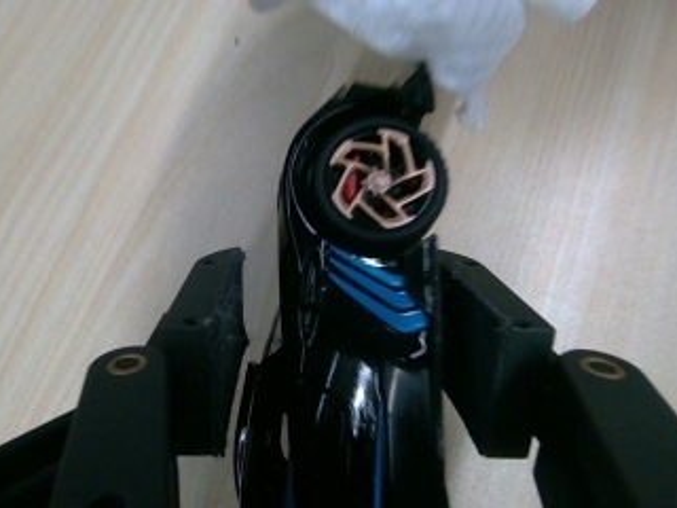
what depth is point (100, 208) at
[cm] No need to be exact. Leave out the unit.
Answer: 14
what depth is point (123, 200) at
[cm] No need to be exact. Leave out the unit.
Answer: 15
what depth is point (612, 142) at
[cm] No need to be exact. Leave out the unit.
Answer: 15
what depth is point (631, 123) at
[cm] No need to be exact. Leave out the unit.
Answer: 15
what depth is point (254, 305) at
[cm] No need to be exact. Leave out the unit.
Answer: 13
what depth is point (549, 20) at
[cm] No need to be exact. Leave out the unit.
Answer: 16
